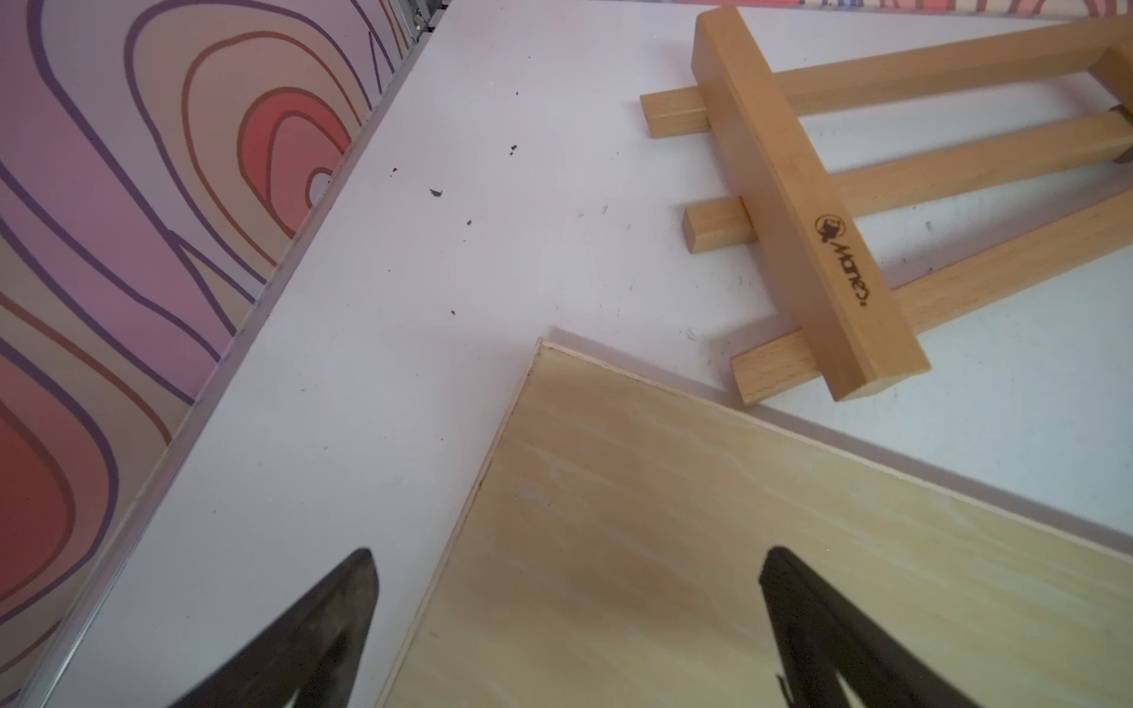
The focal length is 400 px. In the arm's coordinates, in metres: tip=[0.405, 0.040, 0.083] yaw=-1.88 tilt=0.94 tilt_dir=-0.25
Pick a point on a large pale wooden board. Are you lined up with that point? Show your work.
Large pale wooden board: at (595, 600)
Spot straight below the gripper: (581, 568)
Gap right in the image ≈ 0.005 m
Gap up in the image ≈ -0.010 m
Image right, in the arm's axes = (cos(yaw), sin(yaw)) = (cos(-1.88), sin(-1.88)) = (-0.304, -0.953)
Image up, in the arm's axes = (-sin(yaw), cos(yaw)) = (0.953, -0.304)
Move = gap right × image right + gap up × image up = 0.005 × (-0.304, -0.953) + (-0.010) × (0.953, -0.304) = (-0.011, -0.002) m
Goal = tip + move = (0.405, 0.040) + (-0.011, -0.002) = (0.394, 0.038) m
Length of the move = √((-0.011)² + (-0.002)²) = 0.011 m
Lined up (within 0.02 m)? 0.011 < 0.02, so yes
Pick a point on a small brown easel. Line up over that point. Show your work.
Small brown easel: at (796, 205)
Spot straight below the gripper: (581, 568)
Gap right in the image ≈ 0.090 m
Gap up in the image ≈ 0.119 m
Image right, in the arm's axes = (cos(yaw), sin(yaw)) = (cos(-1.88), sin(-1.88)) = (-0.304, -0.953)
Image up, in the arm's axes = (-sin(yaw), cos(yaw)) = (0.953, -0.304)
Move = gap right × image right + gap up × image up = 0.090 × (-0.304, -0.953) + 0.119 × (0.953, -0.304) = (0.086, -0.122) m
Goal = tip + move = (0.405, 0.040) + (0.086, -0.122) = (0.491, -0.082) m
Length of the move = √(0.086² + (-0.122)²) = 0.149 m
Lined up to begin with (within 0.02 m)? 0.149 ≥ 0.02, so no
